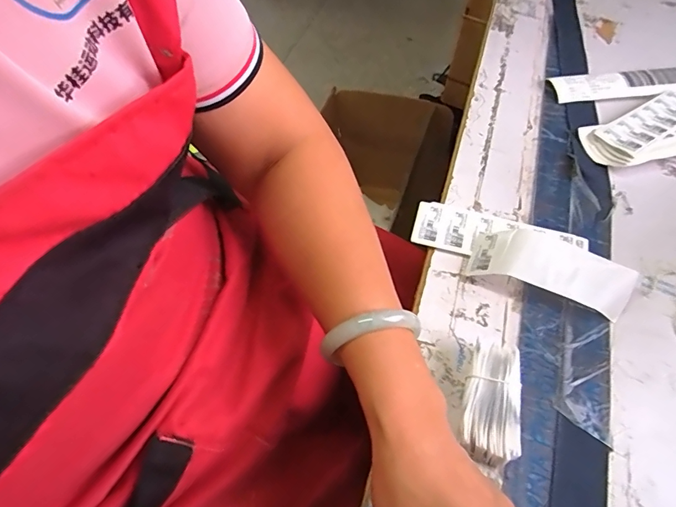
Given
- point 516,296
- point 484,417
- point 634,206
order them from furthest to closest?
point 634,206, point 516,296, point 484,417

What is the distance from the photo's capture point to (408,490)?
22.5cm

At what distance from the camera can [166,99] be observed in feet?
0.68

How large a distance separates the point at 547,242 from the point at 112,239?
0.34 meters

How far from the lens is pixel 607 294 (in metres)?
0.35

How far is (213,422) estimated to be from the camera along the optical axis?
0.28 metres

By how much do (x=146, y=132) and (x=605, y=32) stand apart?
69.2 cm

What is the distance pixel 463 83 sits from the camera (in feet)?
3.30

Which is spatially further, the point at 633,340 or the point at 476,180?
the point at 476,180

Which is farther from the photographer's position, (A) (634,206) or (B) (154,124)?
(A) (634,206)

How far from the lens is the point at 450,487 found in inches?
8.67

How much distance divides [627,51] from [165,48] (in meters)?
0.76

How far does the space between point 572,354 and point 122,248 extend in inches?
13.32

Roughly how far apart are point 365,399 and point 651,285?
0.30 metres

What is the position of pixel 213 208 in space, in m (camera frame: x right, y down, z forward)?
(-0.105, -0.038, 0.361)

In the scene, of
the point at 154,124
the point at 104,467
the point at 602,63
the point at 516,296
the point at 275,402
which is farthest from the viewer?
the point at 602,63

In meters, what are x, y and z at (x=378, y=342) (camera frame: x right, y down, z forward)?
(0.025, 0.054, 0.252)

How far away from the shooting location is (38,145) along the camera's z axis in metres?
0.17

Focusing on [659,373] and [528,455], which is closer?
[528,455]

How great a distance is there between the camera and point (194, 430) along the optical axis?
0.882 ft

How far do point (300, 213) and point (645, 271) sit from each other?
0.33 m

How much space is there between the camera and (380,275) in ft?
0.94

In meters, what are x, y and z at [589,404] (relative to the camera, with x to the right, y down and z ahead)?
(0.195, 0.117, 0.316)
